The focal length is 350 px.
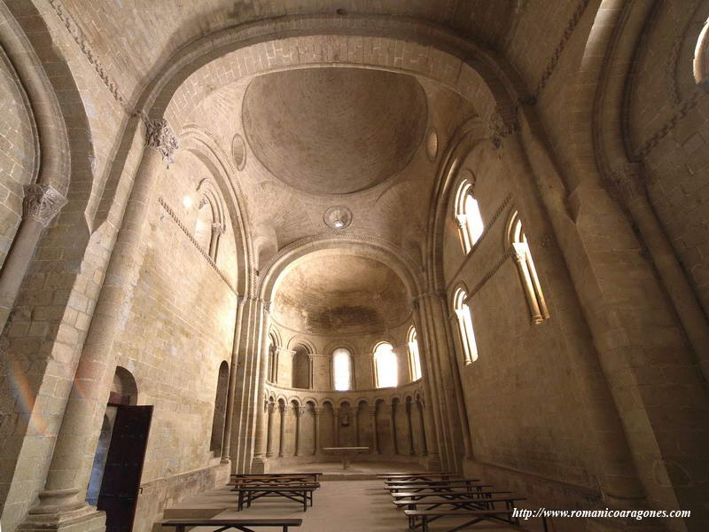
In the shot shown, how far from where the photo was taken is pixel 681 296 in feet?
15.4

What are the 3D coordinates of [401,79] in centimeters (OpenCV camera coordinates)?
(180, -723, 1373)

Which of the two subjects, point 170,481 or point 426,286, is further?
point 426,286

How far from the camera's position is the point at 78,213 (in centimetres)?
560

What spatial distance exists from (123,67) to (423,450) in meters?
18.2

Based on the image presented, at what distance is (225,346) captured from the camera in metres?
13.2

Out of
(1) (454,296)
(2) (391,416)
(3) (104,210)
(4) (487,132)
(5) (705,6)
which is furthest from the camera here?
(2) (391,416)

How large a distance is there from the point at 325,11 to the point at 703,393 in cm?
1050

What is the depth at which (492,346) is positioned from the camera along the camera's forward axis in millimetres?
10133

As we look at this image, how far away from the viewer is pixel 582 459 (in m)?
6.23

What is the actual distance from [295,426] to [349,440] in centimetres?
324

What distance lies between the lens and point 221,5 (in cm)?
841

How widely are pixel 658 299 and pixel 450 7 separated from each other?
7.89 meters

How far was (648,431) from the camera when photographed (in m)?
4.42

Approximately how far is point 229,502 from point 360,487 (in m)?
4.42

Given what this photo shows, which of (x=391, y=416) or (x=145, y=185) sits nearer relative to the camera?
(x=145, y=185)

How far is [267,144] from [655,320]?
14015 millimetres

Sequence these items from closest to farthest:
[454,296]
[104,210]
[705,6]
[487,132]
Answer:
[705,6]
[104,210]
[487,132]
[454,296]

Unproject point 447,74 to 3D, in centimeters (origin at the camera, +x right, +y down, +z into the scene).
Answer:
(236, -483, 895)

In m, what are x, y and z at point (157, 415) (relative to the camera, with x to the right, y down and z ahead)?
(-4.54, 3.44, 8.16)

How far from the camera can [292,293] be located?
21438mm

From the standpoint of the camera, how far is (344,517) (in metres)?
7.50

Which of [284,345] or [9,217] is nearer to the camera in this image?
[9,217]
